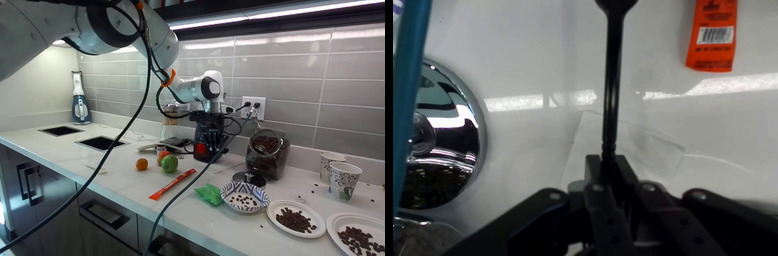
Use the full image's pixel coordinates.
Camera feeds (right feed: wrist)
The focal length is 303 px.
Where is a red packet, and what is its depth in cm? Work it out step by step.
Pixel: (712, 54)
Edge pixels: (692, 31), (735, 36)
Apparent span = √((735 - 692)² + (36 - 31)²) = 43 px
True span ≈ 2.9 cm
Depth = focal length × true span / apparent span = 303 × 2.9 / 43 = 20.4 cm
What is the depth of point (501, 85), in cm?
24.0
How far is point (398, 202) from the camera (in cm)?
9.6
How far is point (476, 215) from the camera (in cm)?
27.6
